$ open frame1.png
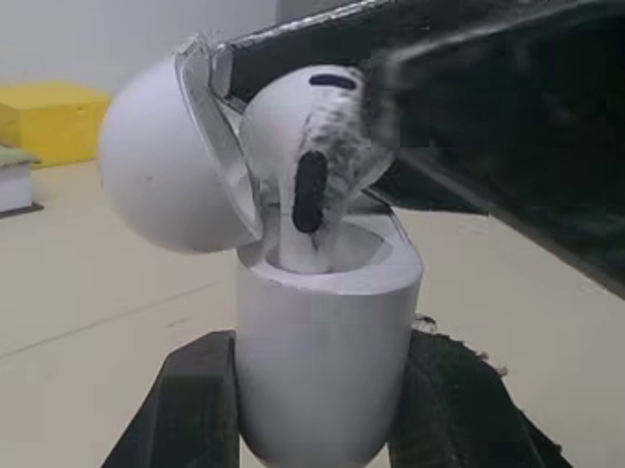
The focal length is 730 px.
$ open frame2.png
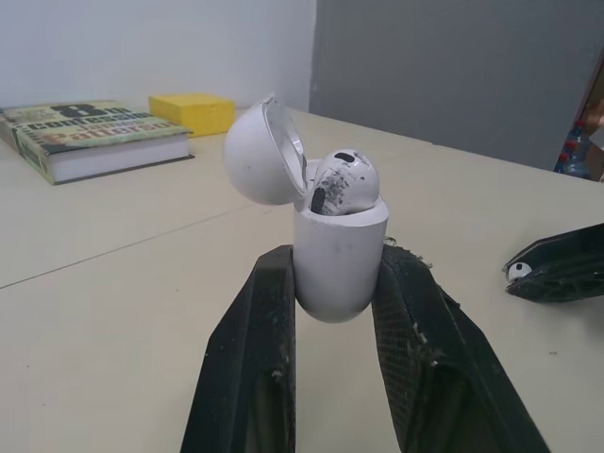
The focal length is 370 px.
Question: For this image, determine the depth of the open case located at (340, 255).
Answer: I'd estimate 75 millimetres.

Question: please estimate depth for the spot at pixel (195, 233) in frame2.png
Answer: Close to 302 millimetres.

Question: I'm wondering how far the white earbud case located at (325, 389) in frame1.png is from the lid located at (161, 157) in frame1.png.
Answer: Roughly 29 millimetres in a straight line.

